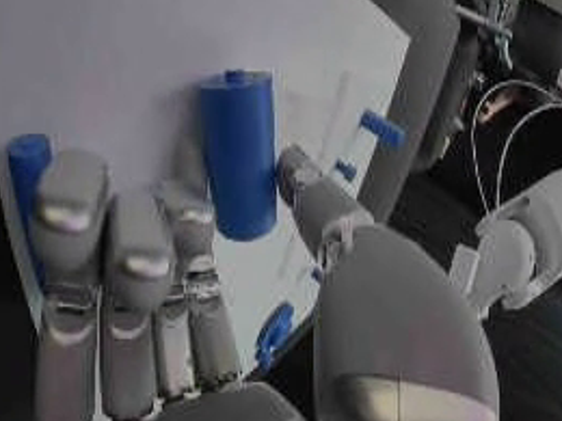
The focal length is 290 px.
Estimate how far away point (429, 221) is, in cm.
190.4
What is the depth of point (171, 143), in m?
0.129
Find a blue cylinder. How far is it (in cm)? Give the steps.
Location: (238, 154)
Opposite edges: (203, 157), (276, 155)
Span in pixels = sqrt((276 - 203)^2 + (157 - 155)^2) = 73 px
Physical span: about 3.4 cm
Depth = focal length * physical span / span in pixels = 290 * 3.4 / 73 = 13.5 cm
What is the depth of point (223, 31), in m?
0.121
